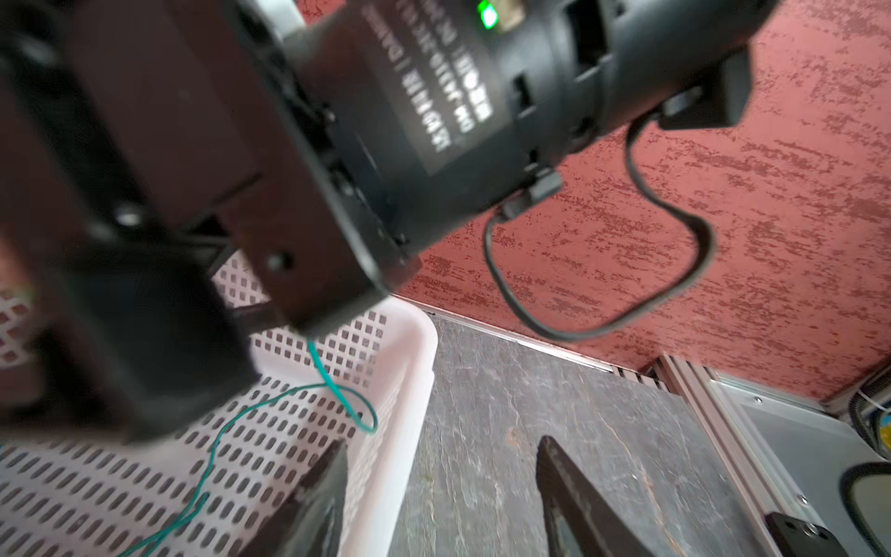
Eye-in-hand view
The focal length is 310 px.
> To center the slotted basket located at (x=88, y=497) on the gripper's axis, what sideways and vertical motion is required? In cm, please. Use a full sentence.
To aim the arm at the slotted basket located at (x=88, y=497), jog it 23.7 centimeters left and 13.0 centimeters down.
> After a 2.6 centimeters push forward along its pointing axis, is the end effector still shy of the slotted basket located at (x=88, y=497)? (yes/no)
Yes.
